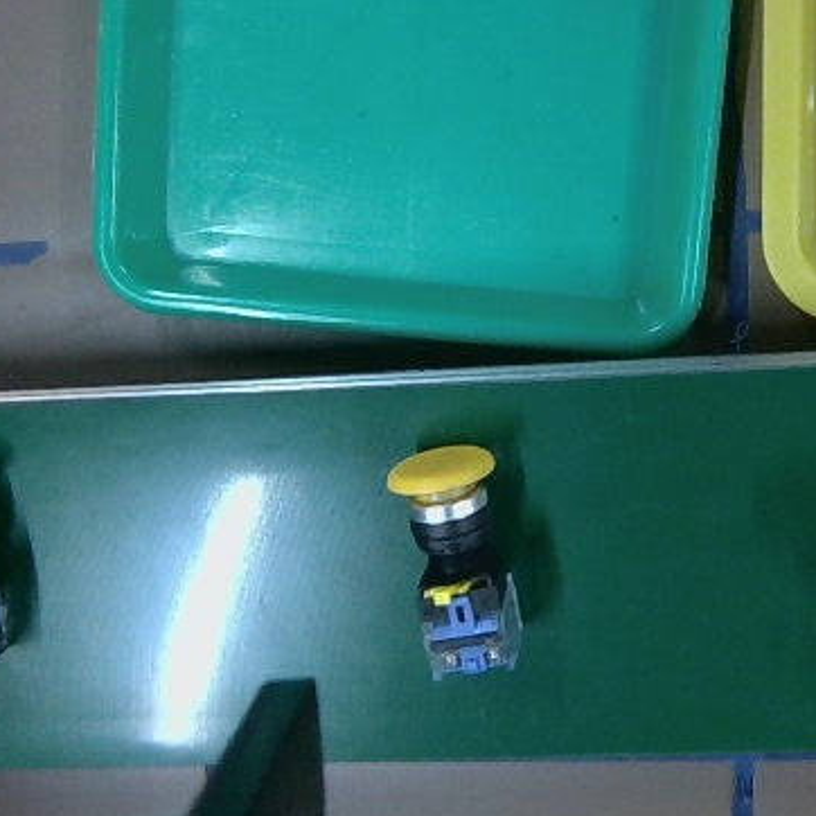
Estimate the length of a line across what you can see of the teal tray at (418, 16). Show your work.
True span ≈ 24.9 cm
Edge pixels: (103, 35), (722, 67)
Apparent span = √((722 - 103)² + (67 - 35)²) = 620 px
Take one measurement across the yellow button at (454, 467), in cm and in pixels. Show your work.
True span ≈ 3.8 cm
Edge pixels: (389, 481), (493, 460)
Apparent span = √((493 - 389)² + (481 - 460)²) = 106 px
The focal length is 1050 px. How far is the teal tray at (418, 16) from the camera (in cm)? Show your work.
Distance = focal length · true span / apparent span = 1050 · 24.9 / 620 = 42.2 cm
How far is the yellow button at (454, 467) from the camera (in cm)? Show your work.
Distance = focal length · true span / apparent span = 1050 · 3.8 / 106 = 37.6 cm
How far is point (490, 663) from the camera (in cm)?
37.7
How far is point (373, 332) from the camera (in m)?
0.433
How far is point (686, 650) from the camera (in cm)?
39.2
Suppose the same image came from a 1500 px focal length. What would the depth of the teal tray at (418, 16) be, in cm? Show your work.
Distance = focal length · true span / apparent span = 1500 · 24.9 / 620 = 60.2 cm
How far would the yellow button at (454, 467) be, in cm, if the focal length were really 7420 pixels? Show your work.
Distance = focal length · true span / apparent span = 7420 · 3.8 / 106 = 266.0 cm
